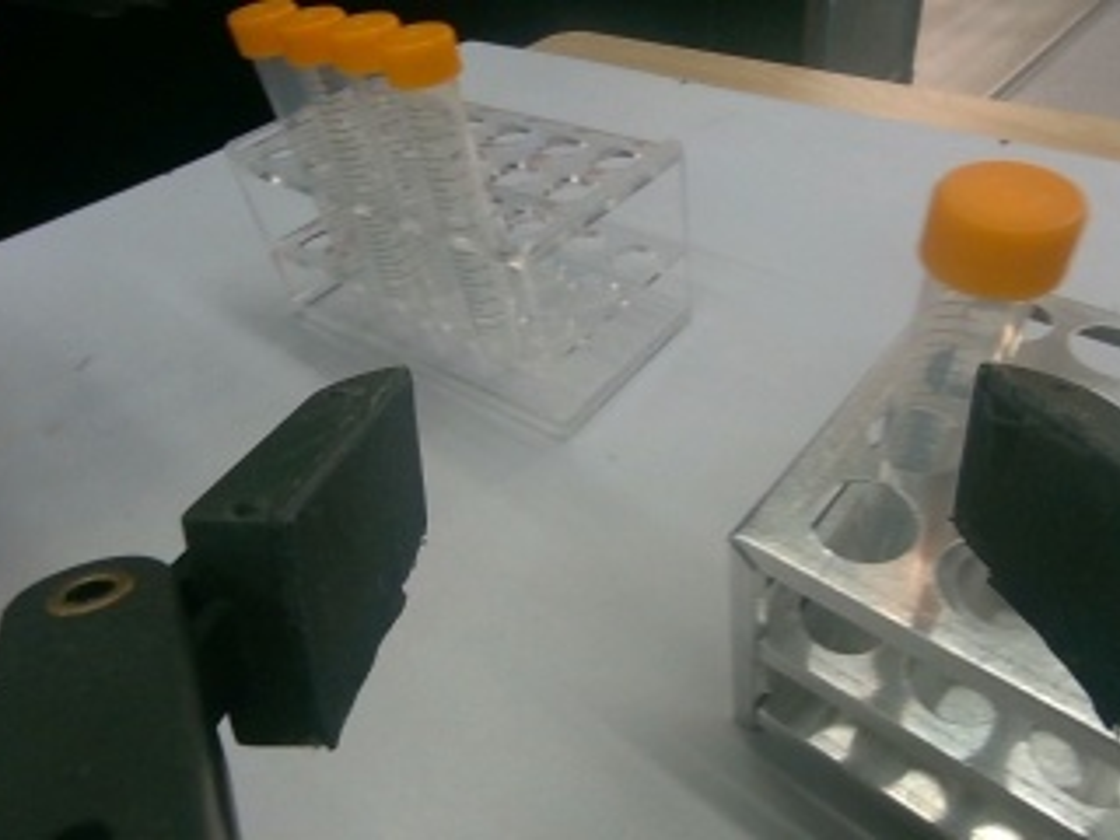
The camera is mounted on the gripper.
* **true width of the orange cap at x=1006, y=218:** 1.9 cm
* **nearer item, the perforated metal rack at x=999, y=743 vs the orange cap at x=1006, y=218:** the orange cap
